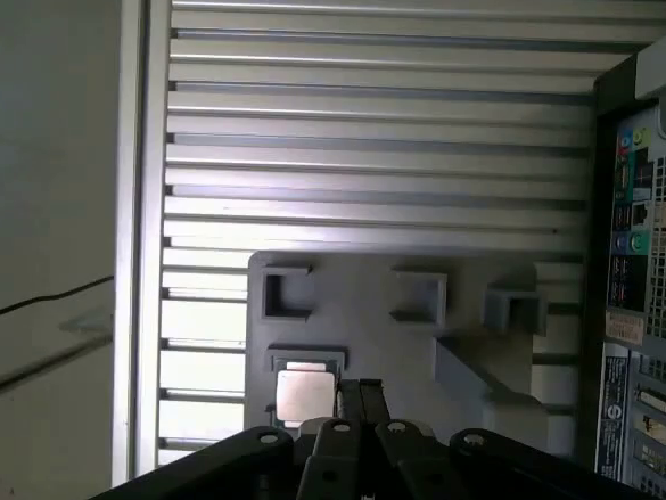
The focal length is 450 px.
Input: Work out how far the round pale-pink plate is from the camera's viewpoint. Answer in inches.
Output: No round pale-pink plate in this image
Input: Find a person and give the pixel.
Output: No person in this image
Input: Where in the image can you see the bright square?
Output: [304, 394]
